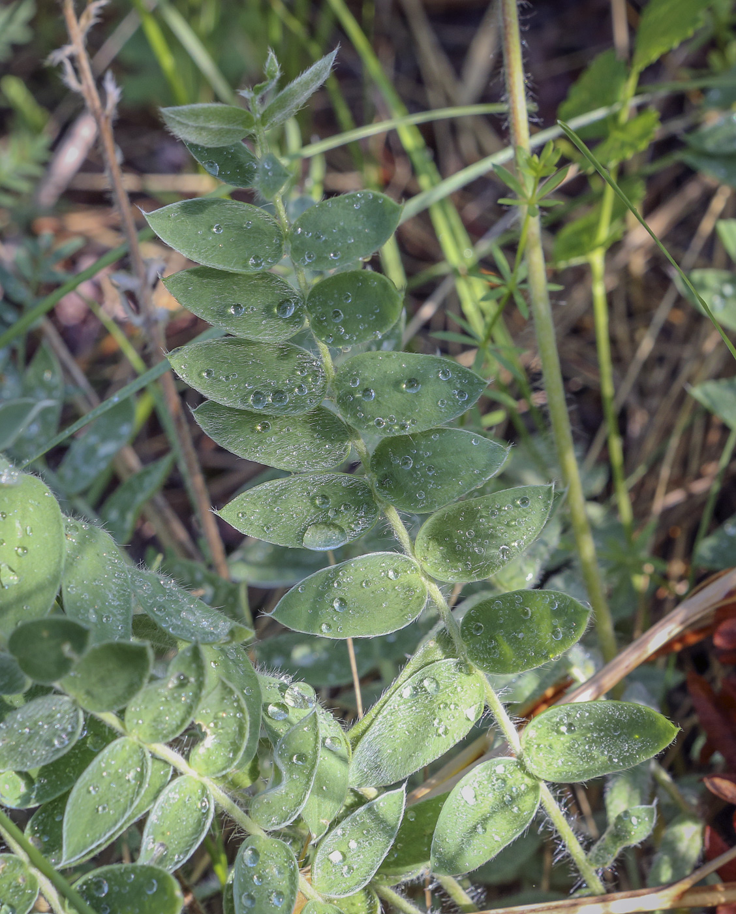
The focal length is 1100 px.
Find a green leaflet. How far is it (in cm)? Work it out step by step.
Pixel: (278, 437)
Edges: (196, 418), (349, 448)
Size in pixels = sqrt((349 - 196)**2 + (448 - 418)**2) = 156 px
Real size ~ 1.8 cm
Distance = focal length * real size / size in pixels = 1100 * 1.8 / 156 = 12.7 cm
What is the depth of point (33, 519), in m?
0.115
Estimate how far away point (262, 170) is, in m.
0.119
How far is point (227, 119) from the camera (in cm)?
11.8
